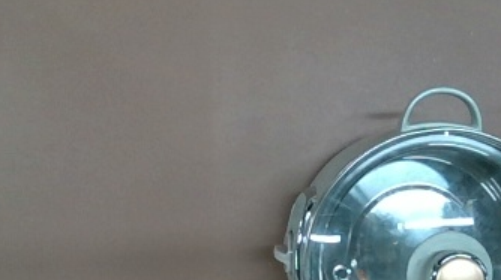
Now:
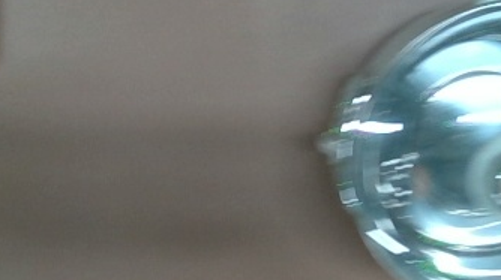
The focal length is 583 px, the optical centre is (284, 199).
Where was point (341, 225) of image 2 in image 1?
out of view
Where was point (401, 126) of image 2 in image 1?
[345, 236]
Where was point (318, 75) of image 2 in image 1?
[269, 195]
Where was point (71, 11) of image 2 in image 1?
[44, 145]
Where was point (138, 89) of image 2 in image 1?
[106, 212]
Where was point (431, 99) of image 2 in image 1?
[370, 211]
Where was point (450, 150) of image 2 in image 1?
[387, 255]
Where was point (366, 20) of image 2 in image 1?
[308, 147]
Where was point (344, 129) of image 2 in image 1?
[297, 240]
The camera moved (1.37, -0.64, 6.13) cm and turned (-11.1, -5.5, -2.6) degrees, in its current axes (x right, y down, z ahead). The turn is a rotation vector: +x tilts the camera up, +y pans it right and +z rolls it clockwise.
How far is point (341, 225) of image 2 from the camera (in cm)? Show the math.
Same point in image 1: out of view, so can't triangulate
Estimated depth ≈ 59.0 cm
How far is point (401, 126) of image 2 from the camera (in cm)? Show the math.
Same point in image 1: (345, 236)
Lens distortion: small
Without the rotation = (345, 236) rotated by (11.1, 5.5, 2.6) degrees = (404, 126)
Shift in x = 404 - 401 = 3 px, too small to triangulate
Estimated depth ≈ 52.5 cm
